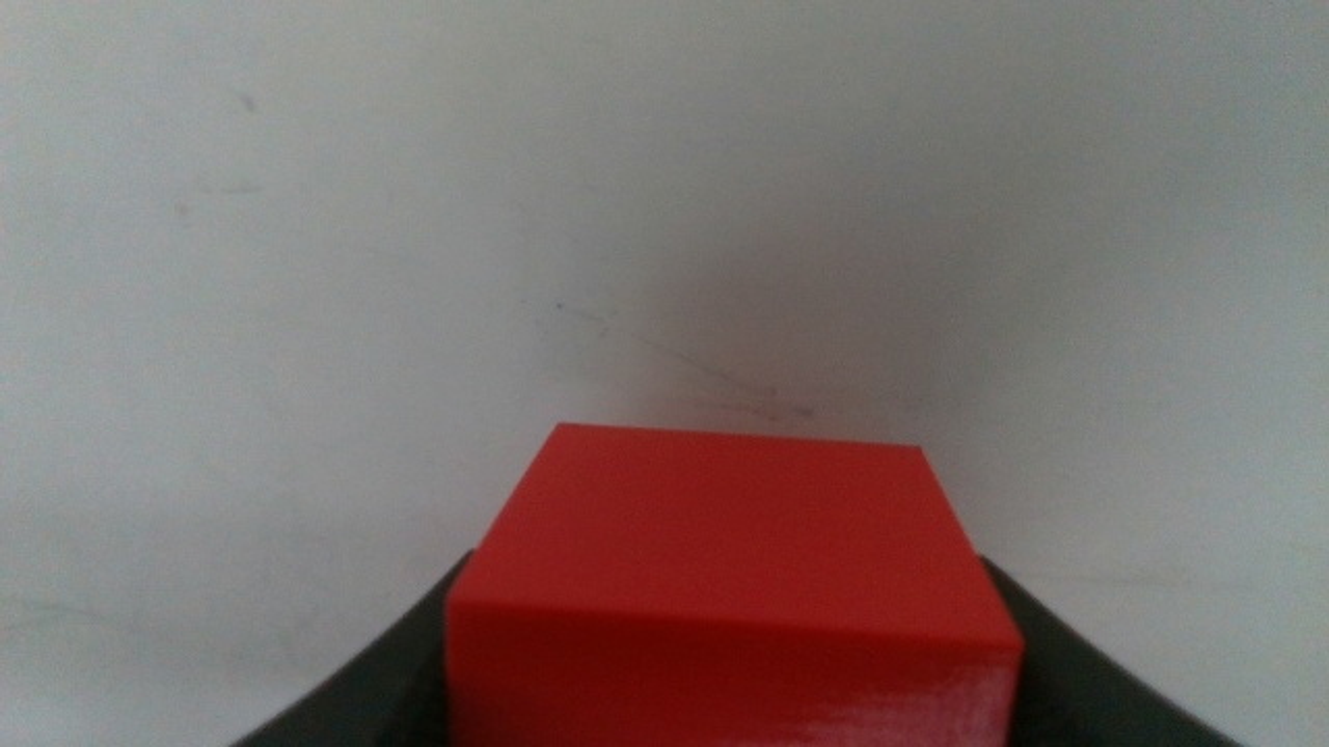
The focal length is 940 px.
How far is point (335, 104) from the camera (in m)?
0.13
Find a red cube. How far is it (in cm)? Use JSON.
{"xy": [721, 592], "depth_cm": 8.8}
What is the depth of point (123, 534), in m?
0.15
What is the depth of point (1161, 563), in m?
0.14
